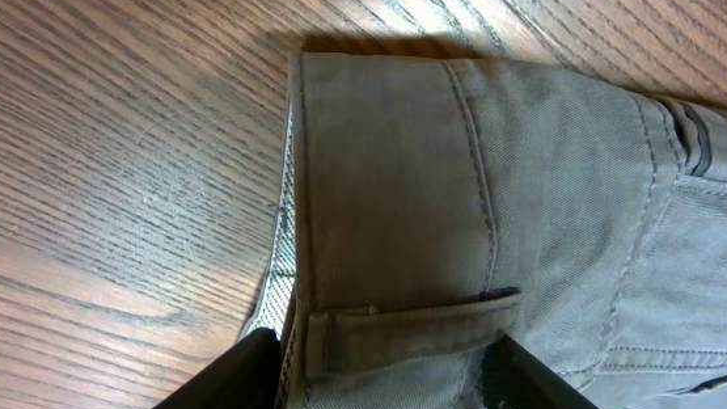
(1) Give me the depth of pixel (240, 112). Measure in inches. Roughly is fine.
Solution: Roughly 6 inches.
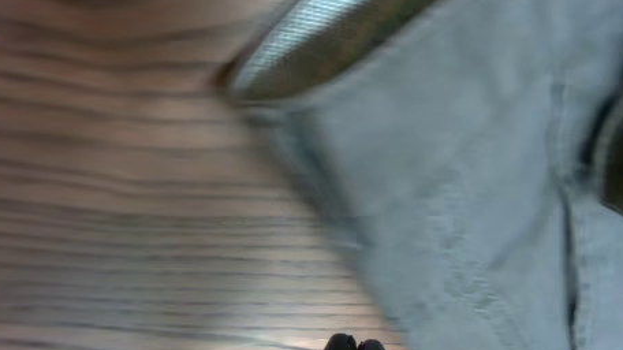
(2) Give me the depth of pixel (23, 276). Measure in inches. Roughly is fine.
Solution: Roughly 5 inches.
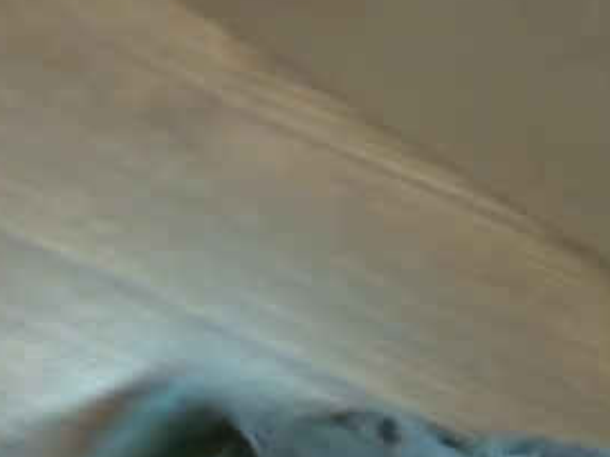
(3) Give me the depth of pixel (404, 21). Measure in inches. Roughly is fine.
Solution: Roughly 15 inches.
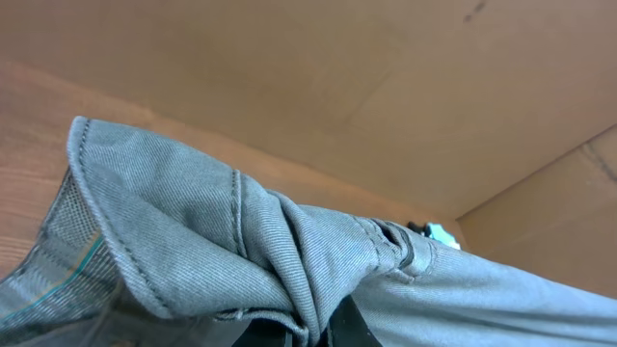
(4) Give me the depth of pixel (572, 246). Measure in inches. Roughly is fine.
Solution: Roughly 35 inches.
